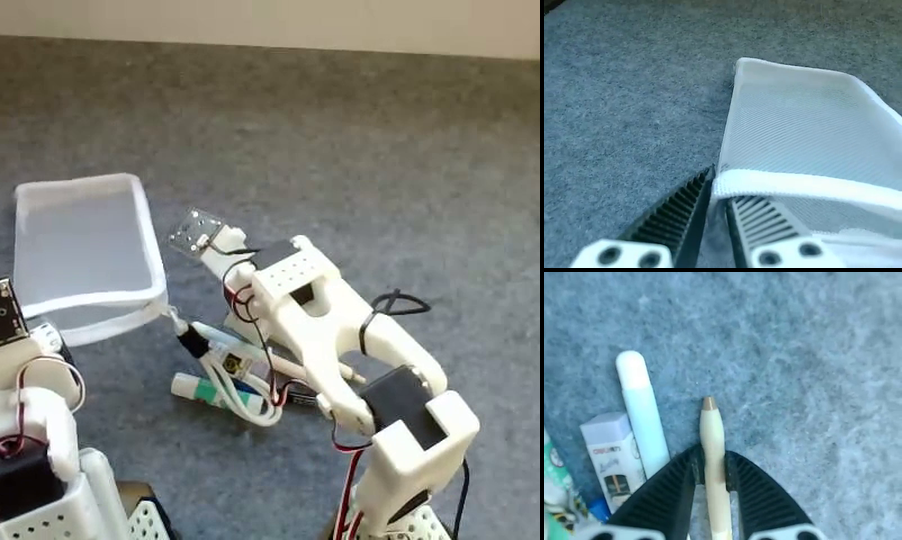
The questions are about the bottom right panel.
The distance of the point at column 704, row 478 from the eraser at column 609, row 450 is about 42 mm.
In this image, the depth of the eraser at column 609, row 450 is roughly 100 mm.
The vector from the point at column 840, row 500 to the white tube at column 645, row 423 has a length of 103 mm.
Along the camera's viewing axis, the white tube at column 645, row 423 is 104 mm out.
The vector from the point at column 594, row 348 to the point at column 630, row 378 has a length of 21 mm.
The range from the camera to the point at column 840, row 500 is 129 mm.
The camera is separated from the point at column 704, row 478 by 115 mm.
